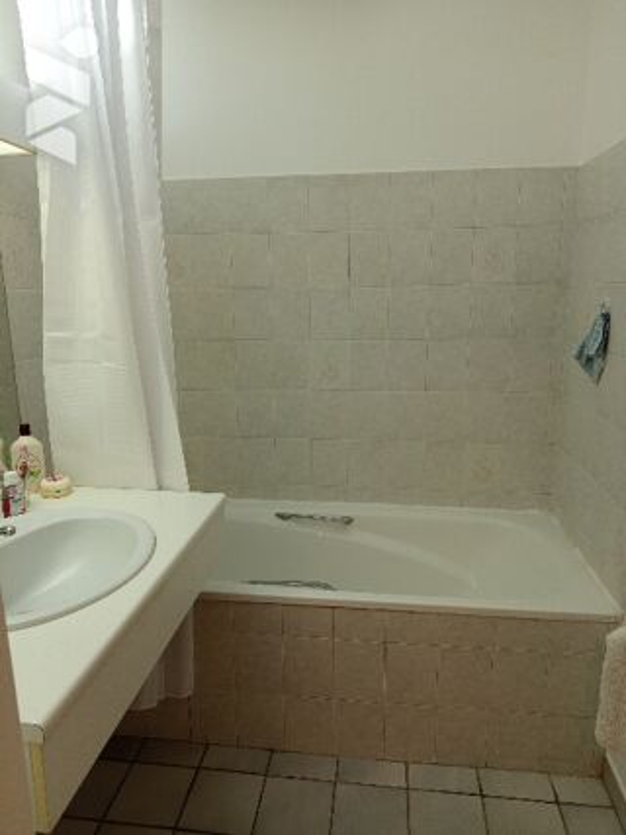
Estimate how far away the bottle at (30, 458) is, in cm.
156.5
